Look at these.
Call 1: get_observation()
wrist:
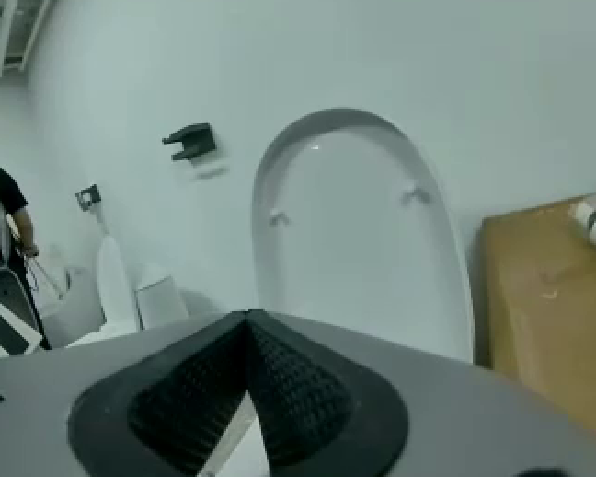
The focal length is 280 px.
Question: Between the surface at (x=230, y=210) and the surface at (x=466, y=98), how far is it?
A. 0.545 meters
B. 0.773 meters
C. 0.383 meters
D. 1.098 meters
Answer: B.

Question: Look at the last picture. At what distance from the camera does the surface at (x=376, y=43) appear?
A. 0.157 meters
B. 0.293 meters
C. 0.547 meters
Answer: C.

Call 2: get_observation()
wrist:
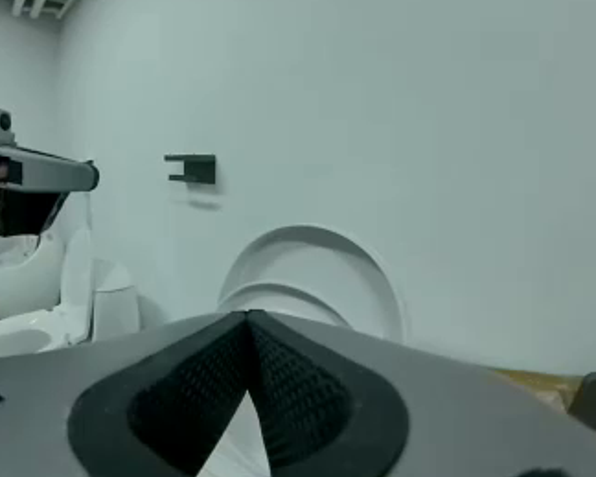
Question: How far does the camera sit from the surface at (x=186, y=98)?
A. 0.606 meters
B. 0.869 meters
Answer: B.

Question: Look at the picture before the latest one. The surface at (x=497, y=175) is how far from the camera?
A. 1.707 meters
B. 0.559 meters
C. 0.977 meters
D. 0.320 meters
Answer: B.

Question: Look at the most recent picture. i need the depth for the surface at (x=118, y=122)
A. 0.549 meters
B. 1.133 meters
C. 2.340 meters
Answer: B.

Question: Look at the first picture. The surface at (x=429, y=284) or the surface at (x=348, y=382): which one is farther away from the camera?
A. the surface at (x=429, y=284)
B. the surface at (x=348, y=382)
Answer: A.

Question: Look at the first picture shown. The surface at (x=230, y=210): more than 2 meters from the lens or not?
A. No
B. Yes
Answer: A.

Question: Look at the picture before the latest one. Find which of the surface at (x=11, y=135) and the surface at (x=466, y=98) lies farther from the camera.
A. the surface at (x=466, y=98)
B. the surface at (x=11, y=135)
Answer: B.

